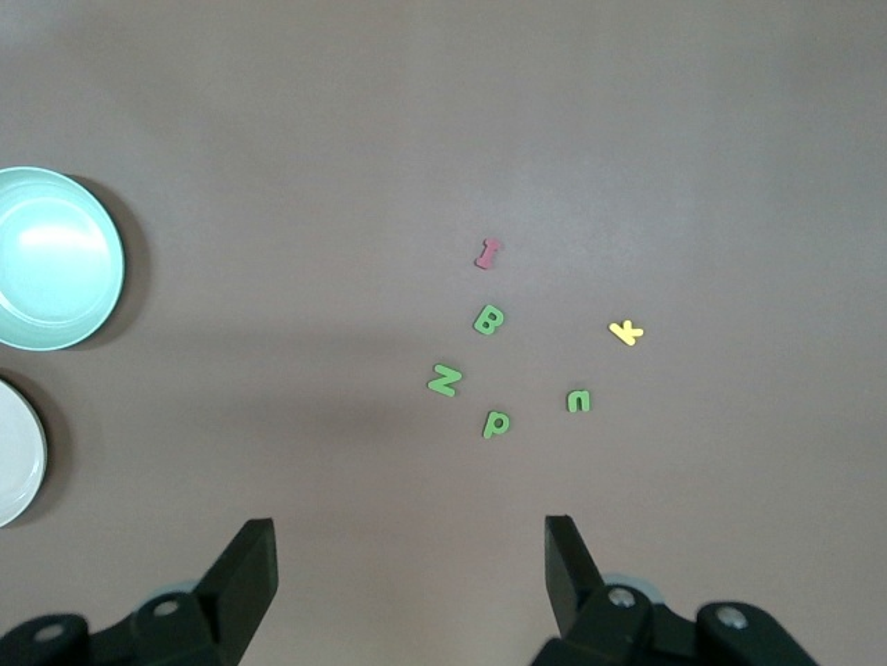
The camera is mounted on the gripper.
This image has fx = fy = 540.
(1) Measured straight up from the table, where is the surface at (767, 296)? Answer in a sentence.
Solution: It's 0.0 cm up.
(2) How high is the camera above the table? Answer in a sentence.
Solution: It's 59.9 cm up.
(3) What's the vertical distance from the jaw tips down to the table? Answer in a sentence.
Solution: The drop is 44.4 cm.
